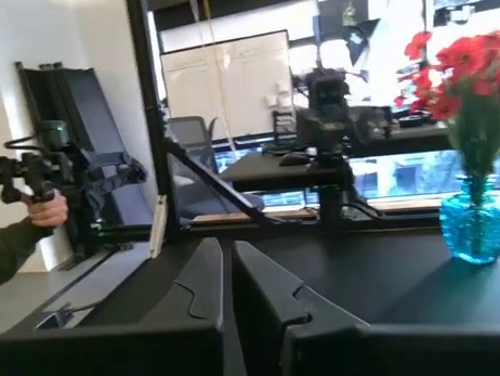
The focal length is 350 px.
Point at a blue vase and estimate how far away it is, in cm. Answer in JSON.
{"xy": [476, 212], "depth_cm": 50.8}
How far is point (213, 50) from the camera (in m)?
3.438
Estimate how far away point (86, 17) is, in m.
3.551
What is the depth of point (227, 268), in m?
0.093
